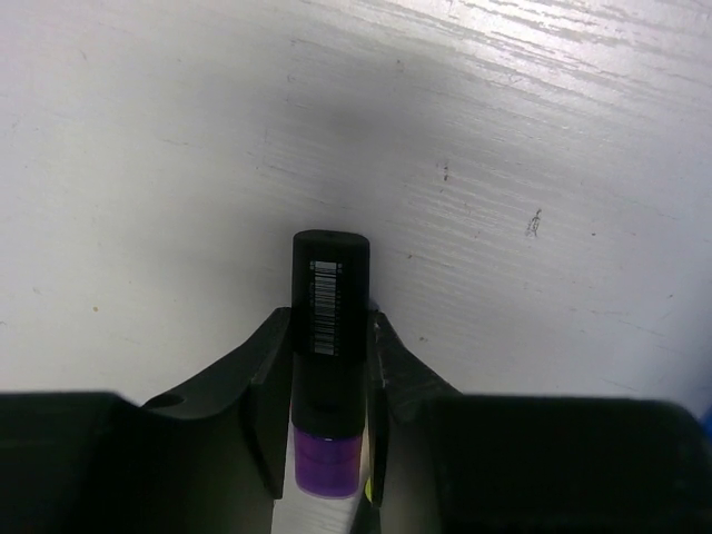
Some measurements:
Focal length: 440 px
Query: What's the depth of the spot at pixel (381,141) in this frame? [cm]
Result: about 12.7 cm
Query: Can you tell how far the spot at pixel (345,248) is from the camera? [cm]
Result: about 13.1 cm
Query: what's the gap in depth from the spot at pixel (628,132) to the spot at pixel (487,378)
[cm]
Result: about 3.9 cm
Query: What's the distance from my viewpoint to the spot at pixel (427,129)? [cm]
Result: about 12.4 cm
